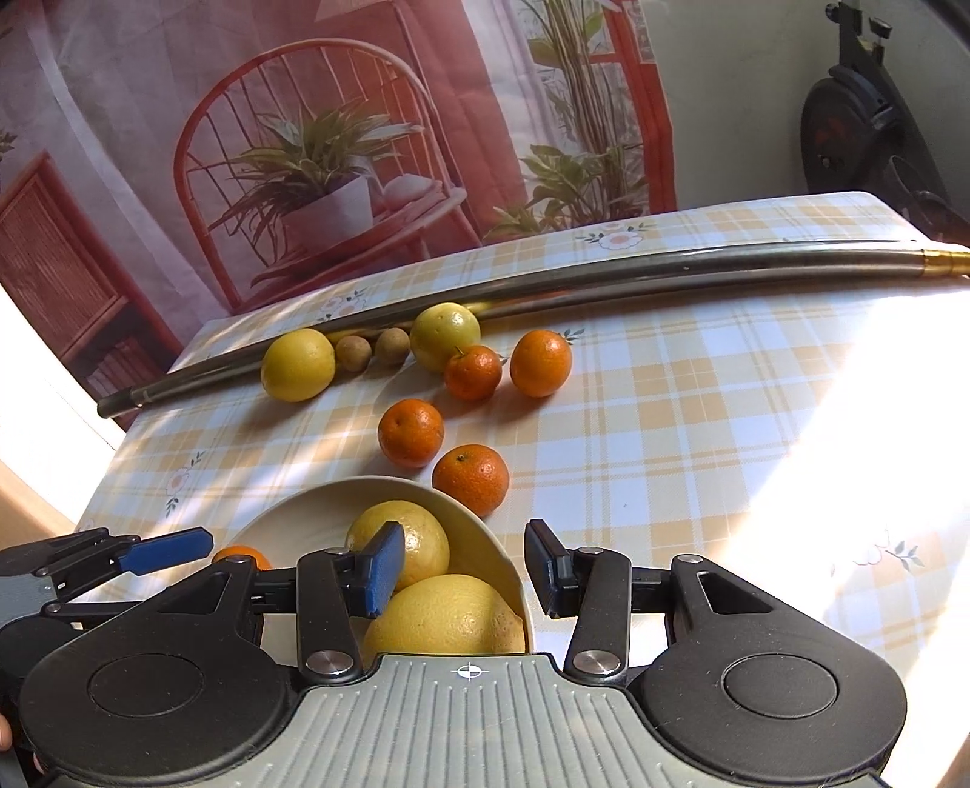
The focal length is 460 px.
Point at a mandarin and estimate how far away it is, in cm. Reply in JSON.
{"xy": [412, 428], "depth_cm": 24.4}
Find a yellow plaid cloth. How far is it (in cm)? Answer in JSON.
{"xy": [789, 436], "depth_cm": 18.7}
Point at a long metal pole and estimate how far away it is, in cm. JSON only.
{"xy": [756, 263], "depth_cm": 24.8}
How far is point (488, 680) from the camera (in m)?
0.056
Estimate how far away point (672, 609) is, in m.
0.079
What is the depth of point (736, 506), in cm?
17.8
